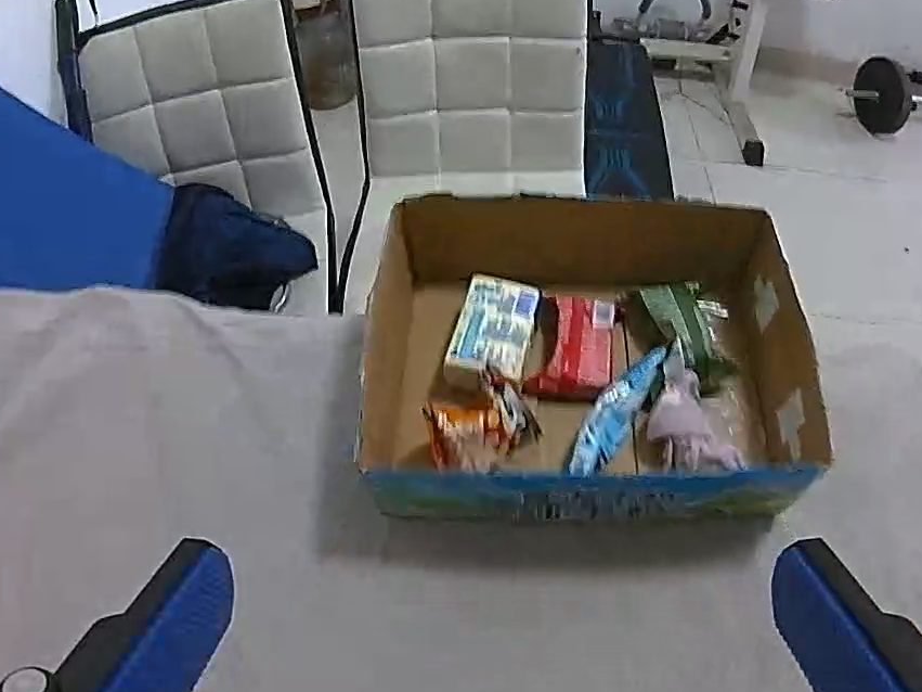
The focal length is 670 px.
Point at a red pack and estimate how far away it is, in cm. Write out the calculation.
Pixel: (581, 358)
Edge pixels: (566, 399), (574, 296)
Apparent size = √((574 − 566)² + (399 − 296)²) = 103 px
True size ≈ 9.3 cm
Depth = focal length × true size / apparent size = 670 × 9.3 / 103 = 60.5 cm
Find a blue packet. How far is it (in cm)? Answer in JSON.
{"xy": [617, 407], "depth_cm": 53.0}
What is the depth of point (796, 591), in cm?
10.3
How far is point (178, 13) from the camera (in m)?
0.846
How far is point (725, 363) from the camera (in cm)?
54.2
